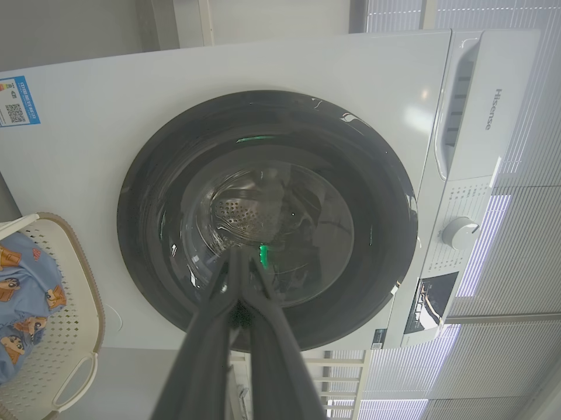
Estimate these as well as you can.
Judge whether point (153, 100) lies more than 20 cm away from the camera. Yes
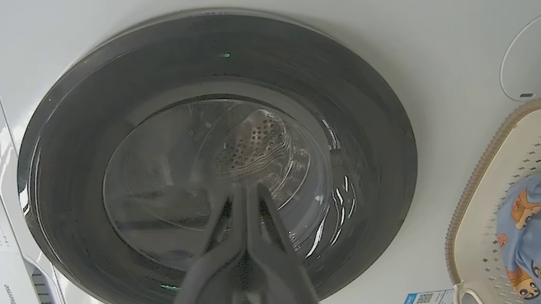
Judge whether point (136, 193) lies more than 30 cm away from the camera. Yes
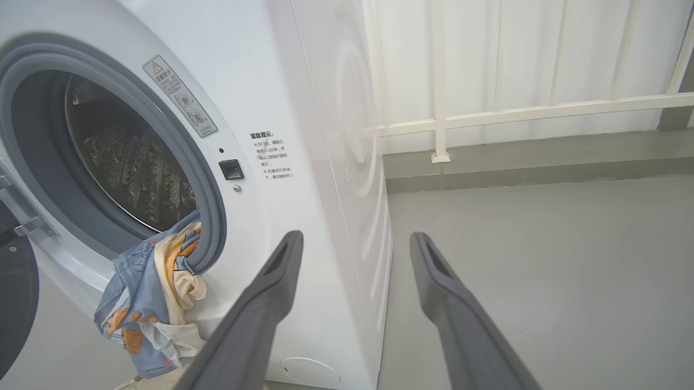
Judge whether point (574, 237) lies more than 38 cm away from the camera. Yes
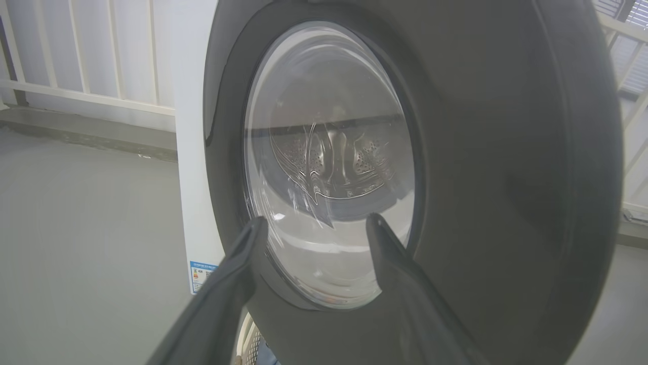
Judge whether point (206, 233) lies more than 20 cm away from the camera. Yes
